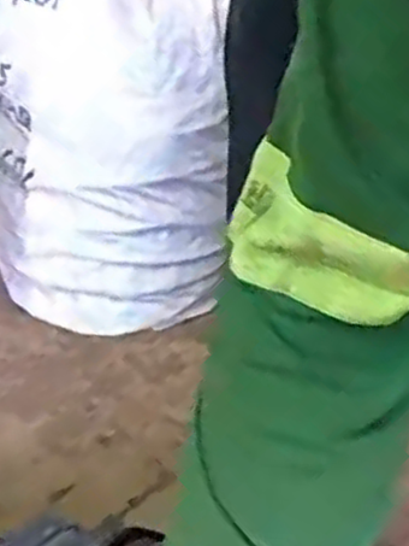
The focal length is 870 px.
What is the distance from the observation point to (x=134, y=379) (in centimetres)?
84.4

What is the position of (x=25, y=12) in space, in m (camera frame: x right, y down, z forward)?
(-0.174, -0.255, 0.881)

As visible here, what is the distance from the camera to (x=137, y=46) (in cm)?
83.0

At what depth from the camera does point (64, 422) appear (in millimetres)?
787

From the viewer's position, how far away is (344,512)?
1.164ft

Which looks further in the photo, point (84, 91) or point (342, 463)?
point (84, 91)

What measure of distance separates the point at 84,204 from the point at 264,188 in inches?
21.43

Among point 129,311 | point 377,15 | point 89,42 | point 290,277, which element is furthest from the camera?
point 129,311

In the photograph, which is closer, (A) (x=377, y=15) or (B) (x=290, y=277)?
(A) (x=377, y=15)

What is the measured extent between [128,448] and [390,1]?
537 millimetres

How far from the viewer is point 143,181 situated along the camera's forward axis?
857mm

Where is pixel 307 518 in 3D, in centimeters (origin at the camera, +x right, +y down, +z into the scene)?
(4.2, 10.0, 35.0)

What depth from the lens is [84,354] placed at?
34.92 inches

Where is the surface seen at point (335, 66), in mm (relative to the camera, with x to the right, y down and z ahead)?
(42, -66, 278)

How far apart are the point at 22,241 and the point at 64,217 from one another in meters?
0.096

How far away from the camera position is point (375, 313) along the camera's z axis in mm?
320

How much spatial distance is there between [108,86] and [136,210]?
0.122m

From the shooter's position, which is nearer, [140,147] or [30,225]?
[140,147]

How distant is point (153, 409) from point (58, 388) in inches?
4.04

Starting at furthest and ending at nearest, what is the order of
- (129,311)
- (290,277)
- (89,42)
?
(129,311) > (89,42) > (290,277)

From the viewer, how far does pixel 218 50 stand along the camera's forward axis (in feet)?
2.787

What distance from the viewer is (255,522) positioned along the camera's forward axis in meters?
0.351

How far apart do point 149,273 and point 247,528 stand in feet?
1.873
